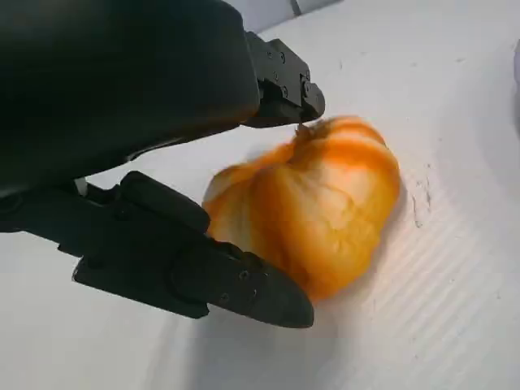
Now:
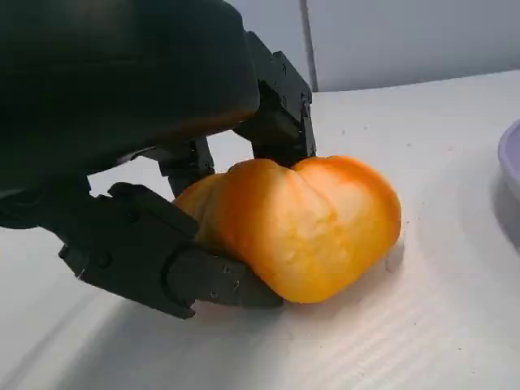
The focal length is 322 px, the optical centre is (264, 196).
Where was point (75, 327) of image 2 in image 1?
[164, 331]
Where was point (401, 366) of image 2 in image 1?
[456, 320]
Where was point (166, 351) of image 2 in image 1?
[246, 340]
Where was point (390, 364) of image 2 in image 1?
[445, 319]
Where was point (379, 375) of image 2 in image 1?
[437, 332]
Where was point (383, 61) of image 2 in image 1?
out of view
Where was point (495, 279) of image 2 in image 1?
out of view
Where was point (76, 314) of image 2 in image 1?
[161, 319]
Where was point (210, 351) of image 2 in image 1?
[283, 334]
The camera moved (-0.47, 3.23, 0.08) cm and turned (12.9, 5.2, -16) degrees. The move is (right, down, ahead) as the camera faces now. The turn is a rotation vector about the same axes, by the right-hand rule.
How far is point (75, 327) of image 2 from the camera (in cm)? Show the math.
In image 1: (164, 331)
Lens distortion: small
Corrected for the turn = (164, 331) rotated by (-12.9, -5.2, 16) degrees = (66, 389)
Shift in y = 389 - 327 = 62 px
Pixels from centre = 389 - 196 = 193 px
Depth = (focal length * move down - pixels from centre * move ahead) / shift = (322 * 3.23 - 193 * 0.08) / 62 = (1040.06 - 15.44) / 62 = 1024.62 / 62 = 16.5 cm
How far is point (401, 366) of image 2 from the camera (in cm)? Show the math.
In image 1: (456, 320)
Lens distortion: small
Corrected for the turn = (456, 320) rotated by (-12.9, -5.2, 16) degrees = (387, 455)
Shift in y = 455 - 366 = 89 px
Pixels from centre = 455 - 196 = 259 px
Depth = (focal length * move down - pixels from centre * move ahead) / shift = (322 * 3.23 - 259 * 0.08) / 89 = (1040.06 - 20.72) / 89 = 1019.34 / 89 = 11.5 cm
